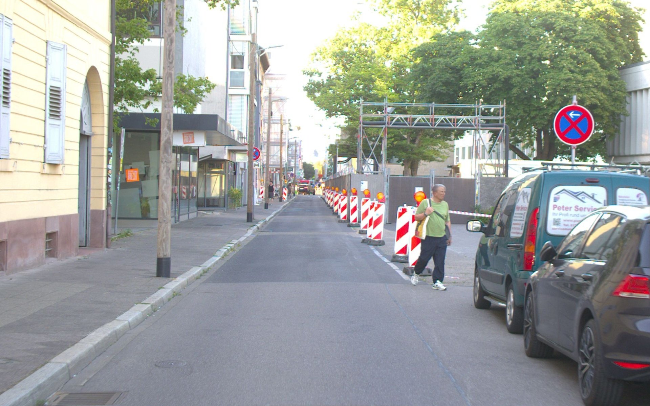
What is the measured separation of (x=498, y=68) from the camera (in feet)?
231

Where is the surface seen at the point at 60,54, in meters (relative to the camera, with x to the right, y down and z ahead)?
(-4.40, -2.41, 19.46)

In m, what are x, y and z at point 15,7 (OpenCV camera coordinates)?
(-4.42, -2.74, 16.69)

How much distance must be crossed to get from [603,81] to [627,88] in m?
2.65

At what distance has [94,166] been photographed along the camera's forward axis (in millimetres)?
24783

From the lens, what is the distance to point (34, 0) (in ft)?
58.6

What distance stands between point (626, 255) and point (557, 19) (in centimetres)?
6642

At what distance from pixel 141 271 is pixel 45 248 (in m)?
1.59

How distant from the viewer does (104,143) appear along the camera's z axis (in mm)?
24799

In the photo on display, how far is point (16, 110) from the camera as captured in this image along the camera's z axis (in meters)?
16.9

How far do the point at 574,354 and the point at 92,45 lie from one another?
589 inches

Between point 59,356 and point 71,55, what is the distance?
1102cm

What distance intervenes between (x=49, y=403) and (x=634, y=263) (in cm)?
420

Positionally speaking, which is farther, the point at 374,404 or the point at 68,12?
the point at 68,12

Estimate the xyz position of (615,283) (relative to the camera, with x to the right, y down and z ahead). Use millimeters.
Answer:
(2006, 571, 7934)

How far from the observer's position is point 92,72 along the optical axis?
73.1 feet

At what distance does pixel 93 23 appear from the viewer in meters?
21.9

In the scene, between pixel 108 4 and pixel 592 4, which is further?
pixel 592 4

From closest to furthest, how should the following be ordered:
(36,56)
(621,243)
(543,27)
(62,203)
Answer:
(621,243), (36,56), (62,203), (543,27)

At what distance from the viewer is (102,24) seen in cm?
2286

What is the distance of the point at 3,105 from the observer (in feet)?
52.9

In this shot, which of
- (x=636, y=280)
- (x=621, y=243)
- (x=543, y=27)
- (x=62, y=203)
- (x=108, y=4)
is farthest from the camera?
(x=543, y=27)

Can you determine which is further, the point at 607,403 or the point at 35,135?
the point at 35,135
